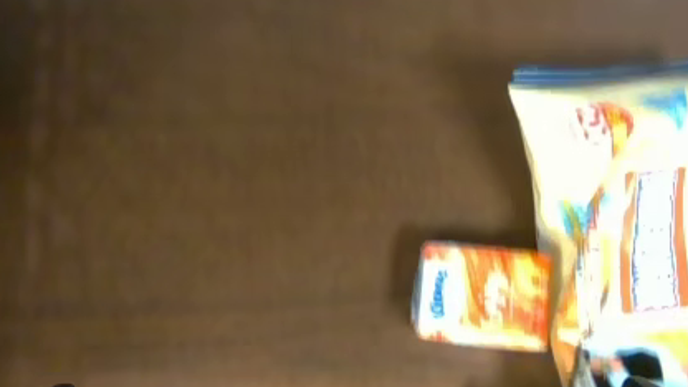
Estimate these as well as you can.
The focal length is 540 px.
Along the viewing direction, how far away is the surface at [70, 358]? I need it in cm. Return JSON. Answer: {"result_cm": 33.2}
Camera-to-surface at [19, 217] range? I need it in cm. Return JSON. Answer: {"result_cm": 35.3}
Estimate the camera's range to the surface at [450, 162]. I need it in cm. Return JSON. Answer: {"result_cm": 34.7}
Distance from camera to the surface at [402, 4]: does it exceed 50 centimeters? Return JSON. Answer: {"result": false}
